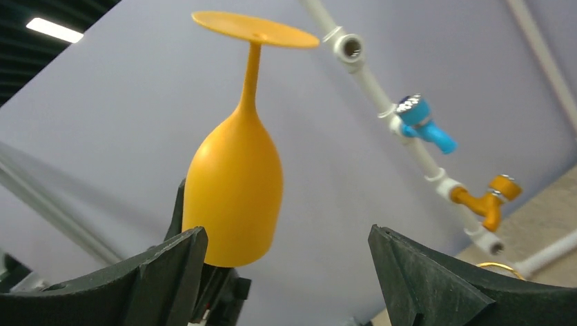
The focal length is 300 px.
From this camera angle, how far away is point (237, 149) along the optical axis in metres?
0.201

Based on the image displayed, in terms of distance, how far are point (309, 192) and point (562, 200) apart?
0.581 metres

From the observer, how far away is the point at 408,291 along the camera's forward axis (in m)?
0.097

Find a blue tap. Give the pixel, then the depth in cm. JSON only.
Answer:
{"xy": [422, 125], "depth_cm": 38.3}

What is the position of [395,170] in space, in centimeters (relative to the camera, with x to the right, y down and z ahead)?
(25.4, 1.8, 70.8)

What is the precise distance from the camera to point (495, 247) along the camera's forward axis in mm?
533

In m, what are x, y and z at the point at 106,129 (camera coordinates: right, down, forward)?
(-0.384, -0.070, 0.634)

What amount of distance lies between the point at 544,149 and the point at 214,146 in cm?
85.8

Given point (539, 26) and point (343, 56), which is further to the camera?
point (539, 26)

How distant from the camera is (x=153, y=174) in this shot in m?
0.664

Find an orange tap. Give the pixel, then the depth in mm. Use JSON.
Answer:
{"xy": [488, 198], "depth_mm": 430}

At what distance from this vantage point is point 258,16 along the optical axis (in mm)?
592

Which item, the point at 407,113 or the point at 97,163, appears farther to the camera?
the point at 97,163

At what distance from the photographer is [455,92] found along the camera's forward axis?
669 mm

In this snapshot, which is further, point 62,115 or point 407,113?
point 62,115

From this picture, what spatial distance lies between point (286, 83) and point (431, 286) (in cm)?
59.2

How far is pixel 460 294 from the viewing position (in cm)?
6.7

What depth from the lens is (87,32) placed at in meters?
0.583

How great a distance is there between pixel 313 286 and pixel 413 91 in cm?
53.8
